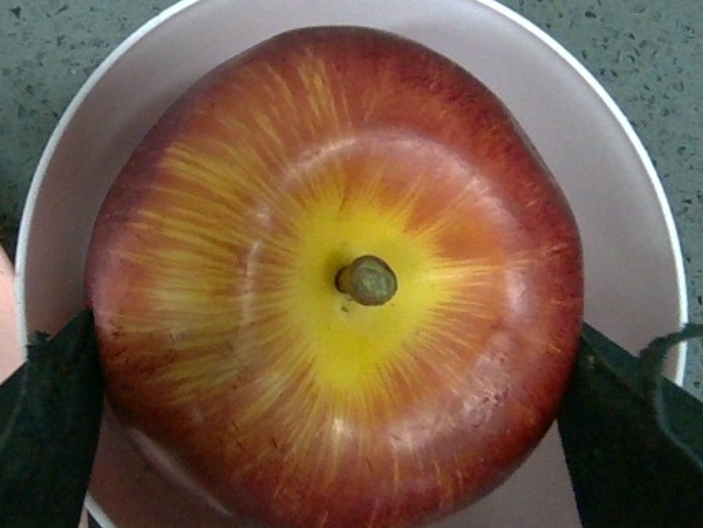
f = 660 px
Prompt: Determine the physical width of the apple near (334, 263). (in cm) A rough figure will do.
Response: About 7 cm across.

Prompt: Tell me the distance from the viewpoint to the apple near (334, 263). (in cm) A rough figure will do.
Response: 9 cm, roughly.

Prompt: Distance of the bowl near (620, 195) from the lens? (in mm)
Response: Looks like 130 mm.

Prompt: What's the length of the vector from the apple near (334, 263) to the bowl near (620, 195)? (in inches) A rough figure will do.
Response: Looks like 3 in.

